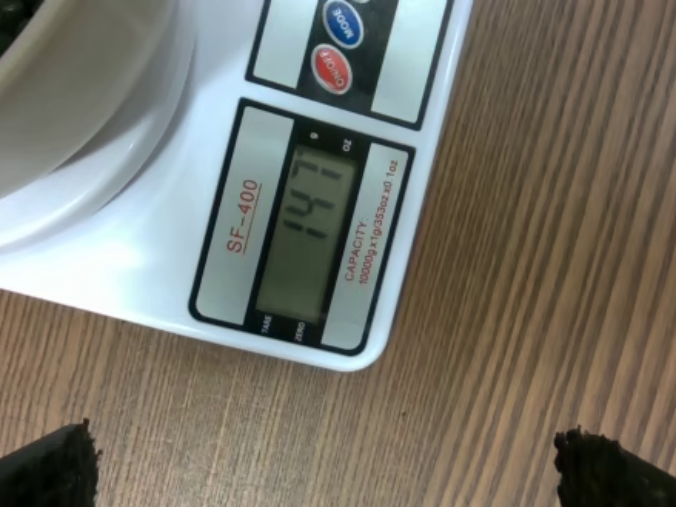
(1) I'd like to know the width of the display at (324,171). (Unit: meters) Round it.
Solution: roughly 0.02 m
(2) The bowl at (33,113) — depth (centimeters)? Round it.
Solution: Roughly 8 cm.
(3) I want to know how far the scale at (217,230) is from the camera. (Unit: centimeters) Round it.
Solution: About 15 cm.
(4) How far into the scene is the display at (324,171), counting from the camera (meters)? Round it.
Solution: I'd say 0.15 m.
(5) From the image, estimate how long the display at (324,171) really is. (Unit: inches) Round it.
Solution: close to 2 in
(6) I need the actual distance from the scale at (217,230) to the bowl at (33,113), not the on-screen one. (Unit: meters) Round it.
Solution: Just about 0.07 m.
